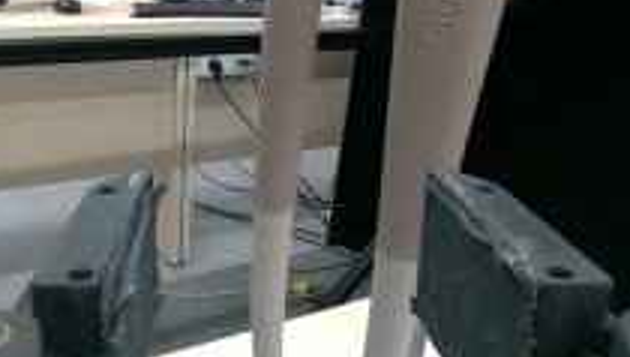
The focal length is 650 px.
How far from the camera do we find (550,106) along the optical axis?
4.777 feet

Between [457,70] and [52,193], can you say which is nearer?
[457,70]

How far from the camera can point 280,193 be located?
0.21 meters

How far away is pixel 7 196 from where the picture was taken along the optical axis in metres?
2.22

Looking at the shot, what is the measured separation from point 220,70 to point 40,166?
0.53 m

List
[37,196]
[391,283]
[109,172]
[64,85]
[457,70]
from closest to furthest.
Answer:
1. [457,70]
2. [391,283]
3. [64,85]
4. [109,172]
5. [37,196]

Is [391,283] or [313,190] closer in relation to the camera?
[391,283]

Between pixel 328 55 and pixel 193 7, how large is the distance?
1.332 feet

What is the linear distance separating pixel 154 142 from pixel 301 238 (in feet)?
1.90

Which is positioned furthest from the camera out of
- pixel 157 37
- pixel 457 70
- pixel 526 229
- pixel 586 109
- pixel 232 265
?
pixel 232 265

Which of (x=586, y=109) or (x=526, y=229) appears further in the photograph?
(x=586, y=109)

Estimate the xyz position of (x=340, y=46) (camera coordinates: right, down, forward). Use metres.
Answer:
(0.051, -0.285, 1.418)

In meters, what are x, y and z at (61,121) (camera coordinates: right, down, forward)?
(-0.644, -0.145, 1.585)

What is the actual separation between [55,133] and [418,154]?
158.1 cm

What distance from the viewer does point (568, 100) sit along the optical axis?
1.42m

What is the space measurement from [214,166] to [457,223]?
2.48 meters

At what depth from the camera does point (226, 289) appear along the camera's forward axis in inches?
72.14

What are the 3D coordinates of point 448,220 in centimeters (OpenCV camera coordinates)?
(1.9, 0.6, 9.8)

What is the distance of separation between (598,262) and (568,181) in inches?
6.92

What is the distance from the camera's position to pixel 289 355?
592 mm

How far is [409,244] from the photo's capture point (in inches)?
7.01

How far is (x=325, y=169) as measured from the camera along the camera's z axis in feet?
6.64

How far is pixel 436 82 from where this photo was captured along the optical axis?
0.509 feet
